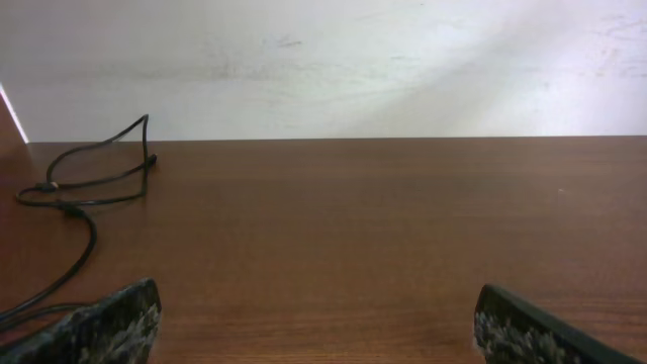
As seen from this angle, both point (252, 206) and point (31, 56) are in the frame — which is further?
point (31, 56)

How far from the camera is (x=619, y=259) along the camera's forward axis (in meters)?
0.346

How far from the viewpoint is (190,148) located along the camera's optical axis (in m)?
0.600

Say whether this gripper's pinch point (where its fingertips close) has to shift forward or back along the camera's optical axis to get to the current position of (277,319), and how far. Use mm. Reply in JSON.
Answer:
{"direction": "forward", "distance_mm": 192}

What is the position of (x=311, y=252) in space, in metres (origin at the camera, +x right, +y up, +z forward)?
(-0.014, -0.076, 0.360)

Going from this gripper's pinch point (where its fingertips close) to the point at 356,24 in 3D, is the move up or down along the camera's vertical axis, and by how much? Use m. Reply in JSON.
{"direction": "up", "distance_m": 0.291}

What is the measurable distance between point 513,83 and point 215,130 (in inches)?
21.71

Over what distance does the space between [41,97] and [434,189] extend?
0.700 m

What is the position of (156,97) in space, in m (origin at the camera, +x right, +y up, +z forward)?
(-0.305, 0.154, 0.592)

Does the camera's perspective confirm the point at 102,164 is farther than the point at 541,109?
No

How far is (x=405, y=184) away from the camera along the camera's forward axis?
48.4 cm

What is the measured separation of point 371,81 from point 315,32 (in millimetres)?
125

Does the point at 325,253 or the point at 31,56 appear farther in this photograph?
the point at 31,56

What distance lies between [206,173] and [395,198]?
29.3cm

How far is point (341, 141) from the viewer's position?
0.623 m

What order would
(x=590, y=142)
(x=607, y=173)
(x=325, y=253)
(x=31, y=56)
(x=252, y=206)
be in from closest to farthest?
(x=325, y=253) < (x=252, y=206) < (x=607, y=173) < (x=31, y=56) < (x=590, y=142)

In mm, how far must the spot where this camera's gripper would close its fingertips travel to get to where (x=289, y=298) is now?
226

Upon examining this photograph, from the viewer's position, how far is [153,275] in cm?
33.2

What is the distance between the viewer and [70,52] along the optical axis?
1.810 feet

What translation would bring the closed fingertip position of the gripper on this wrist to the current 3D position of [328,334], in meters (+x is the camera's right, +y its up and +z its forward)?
(0.004, -0.093, 0.179)

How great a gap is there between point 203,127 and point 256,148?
0.377ft

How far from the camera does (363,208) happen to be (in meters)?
0.430

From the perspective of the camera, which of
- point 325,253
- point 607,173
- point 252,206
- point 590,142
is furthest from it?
point 590,142

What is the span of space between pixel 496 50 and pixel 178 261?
584 mm

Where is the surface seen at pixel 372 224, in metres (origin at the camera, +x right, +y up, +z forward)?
(0.058, -0.052, 0.401)

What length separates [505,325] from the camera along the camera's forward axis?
8.2 centimetres

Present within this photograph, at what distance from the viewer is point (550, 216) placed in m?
0.413
